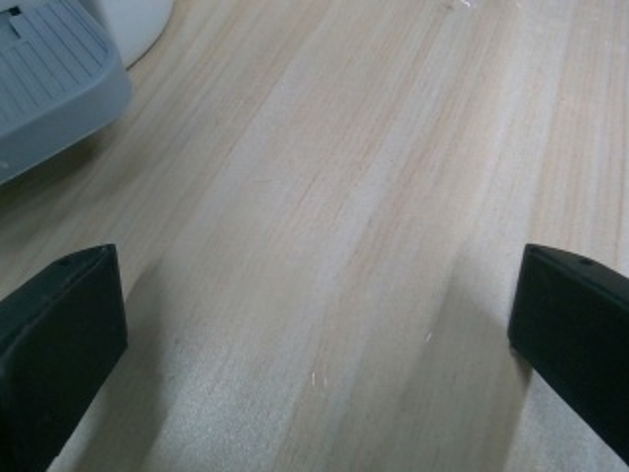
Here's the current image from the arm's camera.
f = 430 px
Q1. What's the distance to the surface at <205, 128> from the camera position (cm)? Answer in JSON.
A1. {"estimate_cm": 12.5}

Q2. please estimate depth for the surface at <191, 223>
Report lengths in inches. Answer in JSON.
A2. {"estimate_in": 4.3}

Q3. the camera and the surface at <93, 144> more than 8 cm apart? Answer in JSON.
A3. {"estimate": true}

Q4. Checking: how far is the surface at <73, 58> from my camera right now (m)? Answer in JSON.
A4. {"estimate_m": 0.089}

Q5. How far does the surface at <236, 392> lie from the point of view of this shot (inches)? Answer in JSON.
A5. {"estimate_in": 3.6}

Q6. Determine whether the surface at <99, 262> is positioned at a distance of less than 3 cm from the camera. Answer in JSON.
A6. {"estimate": false}

